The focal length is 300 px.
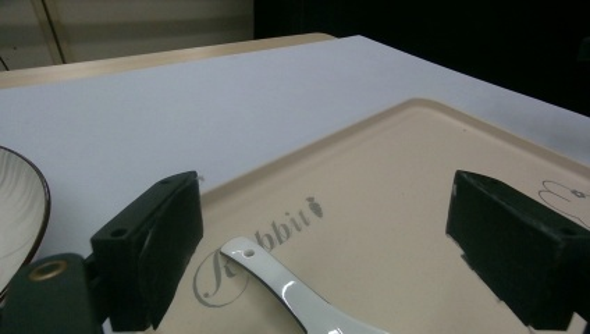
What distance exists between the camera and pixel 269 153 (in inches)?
10.25

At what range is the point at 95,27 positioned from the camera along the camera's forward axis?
118.3 centimetres

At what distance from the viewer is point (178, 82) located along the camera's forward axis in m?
0.34

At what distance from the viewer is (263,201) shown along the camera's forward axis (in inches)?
8.34

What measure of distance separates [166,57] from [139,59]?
0.04 metres

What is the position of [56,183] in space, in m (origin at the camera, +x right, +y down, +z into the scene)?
(-0.160, 0.011, 0.201)

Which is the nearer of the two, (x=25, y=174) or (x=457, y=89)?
(x=25, y=174)

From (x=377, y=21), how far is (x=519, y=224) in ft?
4.15

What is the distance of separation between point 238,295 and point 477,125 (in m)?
0.33

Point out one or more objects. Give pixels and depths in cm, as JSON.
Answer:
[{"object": "spoon handle", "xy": [278, 283], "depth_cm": 16.0}]

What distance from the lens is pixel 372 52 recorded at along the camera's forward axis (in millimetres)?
551

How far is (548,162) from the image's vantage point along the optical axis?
1.020ft

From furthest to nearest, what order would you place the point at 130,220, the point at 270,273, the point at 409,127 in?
the point at 409,127 > the point at 270,273 > the point at 130,220

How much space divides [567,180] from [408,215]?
0.20m

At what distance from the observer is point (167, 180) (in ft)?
0.28

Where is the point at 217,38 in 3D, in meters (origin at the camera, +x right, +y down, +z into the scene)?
(-0.407, -0.677, 1.580)

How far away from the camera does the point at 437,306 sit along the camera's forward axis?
0.17 meters

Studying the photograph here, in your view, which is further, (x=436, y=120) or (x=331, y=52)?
(x=331, y=52)
